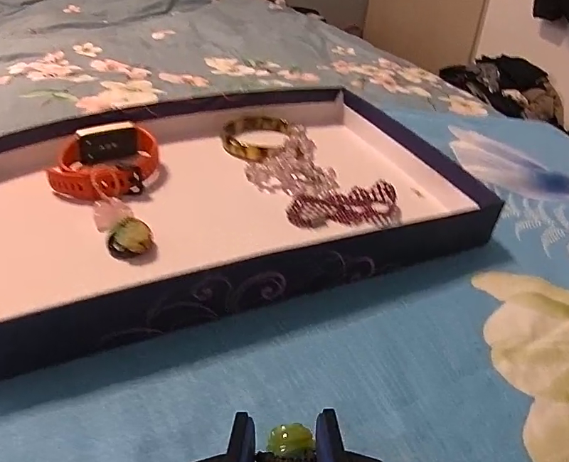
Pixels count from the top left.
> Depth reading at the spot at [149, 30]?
109 cm
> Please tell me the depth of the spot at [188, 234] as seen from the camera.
23 cm
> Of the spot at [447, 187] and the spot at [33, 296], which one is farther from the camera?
The spot at [447, 187]
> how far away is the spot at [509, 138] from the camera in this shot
43 cm
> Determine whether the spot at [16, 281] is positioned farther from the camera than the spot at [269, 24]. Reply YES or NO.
NO
